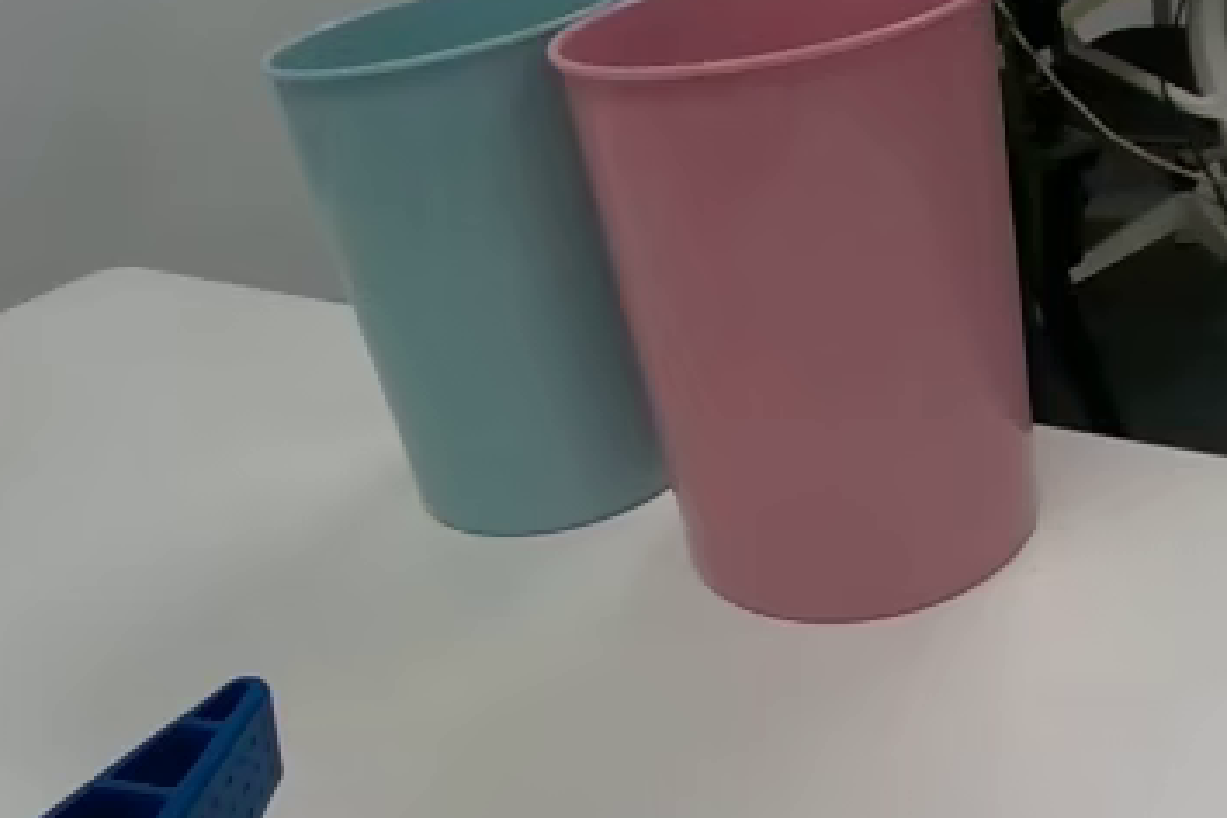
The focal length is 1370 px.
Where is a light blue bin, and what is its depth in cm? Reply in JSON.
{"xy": [448, 175], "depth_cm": 54.3}
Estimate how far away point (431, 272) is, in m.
0.565
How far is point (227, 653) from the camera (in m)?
0.575
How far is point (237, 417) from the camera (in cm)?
79.4
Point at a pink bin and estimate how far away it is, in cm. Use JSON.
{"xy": [805, 227], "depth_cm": 44.6}
